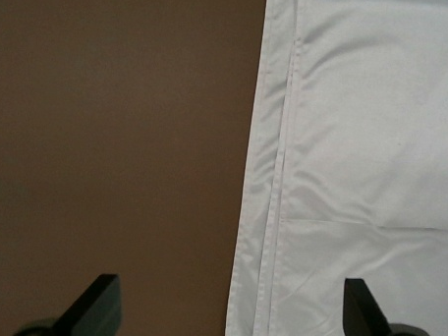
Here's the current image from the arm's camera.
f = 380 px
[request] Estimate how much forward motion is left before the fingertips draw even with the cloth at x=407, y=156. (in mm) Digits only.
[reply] 385
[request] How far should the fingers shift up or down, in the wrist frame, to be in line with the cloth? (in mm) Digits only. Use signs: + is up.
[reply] 21
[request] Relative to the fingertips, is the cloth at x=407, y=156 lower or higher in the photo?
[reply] higher
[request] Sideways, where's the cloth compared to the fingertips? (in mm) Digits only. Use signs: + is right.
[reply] 226
